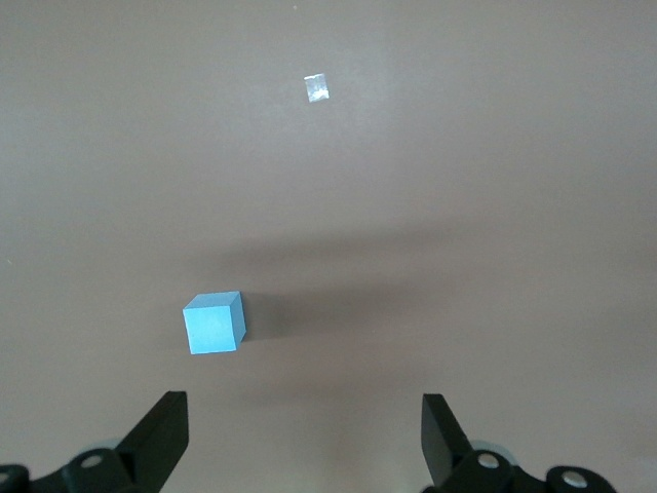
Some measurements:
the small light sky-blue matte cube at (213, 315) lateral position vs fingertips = 138 millimeters left
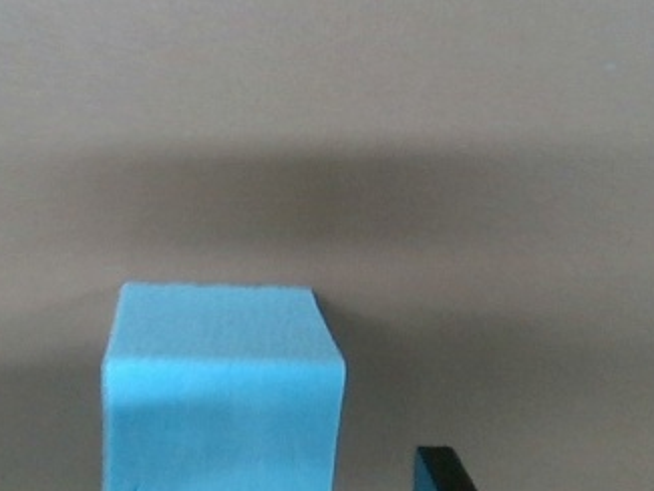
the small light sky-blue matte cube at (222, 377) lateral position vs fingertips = 7 millimeters right
